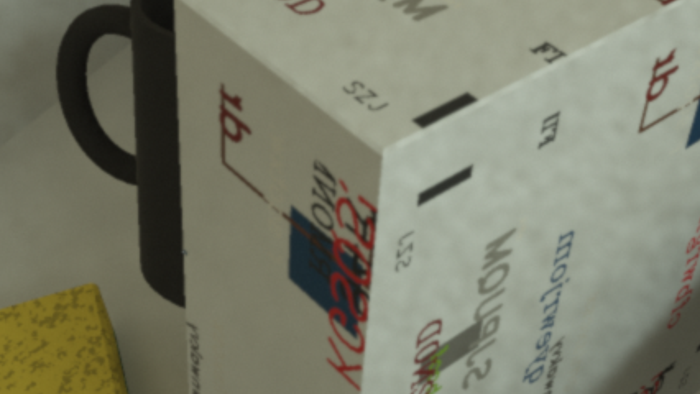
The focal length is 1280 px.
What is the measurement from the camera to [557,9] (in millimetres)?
251

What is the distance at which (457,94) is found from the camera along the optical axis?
0.749 ft

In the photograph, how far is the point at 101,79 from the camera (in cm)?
64.6

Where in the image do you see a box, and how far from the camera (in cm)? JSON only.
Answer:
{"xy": [513, 173], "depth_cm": 24.8}

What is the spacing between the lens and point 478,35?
0.796 ft

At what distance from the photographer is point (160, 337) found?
1.735ft

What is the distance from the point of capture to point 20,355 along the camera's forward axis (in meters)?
0.487
